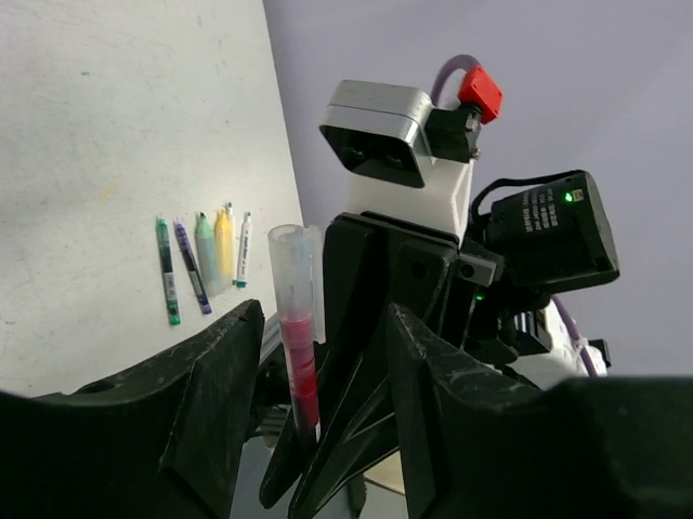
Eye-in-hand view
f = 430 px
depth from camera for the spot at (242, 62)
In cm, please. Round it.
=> 64
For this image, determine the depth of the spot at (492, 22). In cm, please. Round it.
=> 65
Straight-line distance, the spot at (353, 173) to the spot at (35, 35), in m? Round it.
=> 0.32
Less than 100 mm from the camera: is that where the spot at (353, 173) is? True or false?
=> False
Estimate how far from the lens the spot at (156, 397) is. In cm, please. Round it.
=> 7
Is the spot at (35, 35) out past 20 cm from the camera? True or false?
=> True
